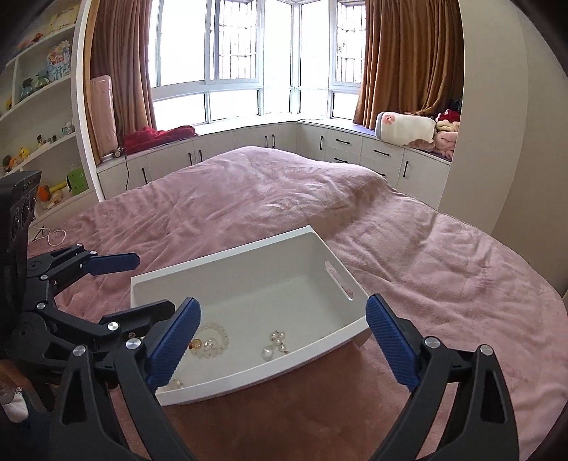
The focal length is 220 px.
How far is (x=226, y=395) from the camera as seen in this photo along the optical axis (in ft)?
0.749

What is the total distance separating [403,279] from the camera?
15.52 inches

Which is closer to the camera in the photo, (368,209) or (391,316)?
(391,316)

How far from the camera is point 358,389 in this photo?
23.5 centimetres

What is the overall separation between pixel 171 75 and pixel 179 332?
223.0cm

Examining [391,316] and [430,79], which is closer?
[391,316]

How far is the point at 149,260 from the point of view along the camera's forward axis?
43.1cm

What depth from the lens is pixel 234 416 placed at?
20.6 centimetres

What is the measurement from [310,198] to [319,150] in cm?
150.9

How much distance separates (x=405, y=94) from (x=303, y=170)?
5.280 feet

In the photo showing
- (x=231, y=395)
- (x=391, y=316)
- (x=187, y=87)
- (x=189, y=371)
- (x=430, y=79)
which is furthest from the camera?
(x=187, y=87)

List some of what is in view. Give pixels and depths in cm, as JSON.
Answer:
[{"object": "shell charm", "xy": [213, 342], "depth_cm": 29.0}, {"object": "white plastic bin", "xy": [227, 261], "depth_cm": 29.5}, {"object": "pink bedspread", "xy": [426, 266], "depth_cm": 42.4}]

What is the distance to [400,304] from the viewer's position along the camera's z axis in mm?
347

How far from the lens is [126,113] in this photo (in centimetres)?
110.6

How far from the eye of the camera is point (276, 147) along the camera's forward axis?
1881 mm

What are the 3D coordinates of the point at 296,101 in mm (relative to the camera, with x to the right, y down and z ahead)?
(159, -1742, 2450)

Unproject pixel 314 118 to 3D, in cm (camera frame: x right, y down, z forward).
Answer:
(32.5, -126.2, 208.1)

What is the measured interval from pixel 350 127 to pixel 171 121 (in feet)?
5.398
